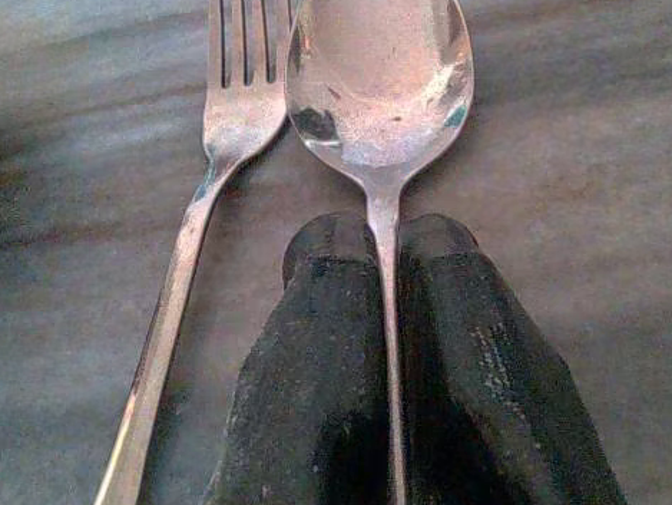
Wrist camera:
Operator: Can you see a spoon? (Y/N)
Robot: Y
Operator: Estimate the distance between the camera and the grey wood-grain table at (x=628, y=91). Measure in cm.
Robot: 10.5
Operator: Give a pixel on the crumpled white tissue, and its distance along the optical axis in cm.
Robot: can't see any crumpled white tissue
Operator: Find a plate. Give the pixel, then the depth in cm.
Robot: can't see any plate
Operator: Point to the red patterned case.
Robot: not in the image
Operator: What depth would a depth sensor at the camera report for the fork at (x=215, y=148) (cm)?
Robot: 12.0
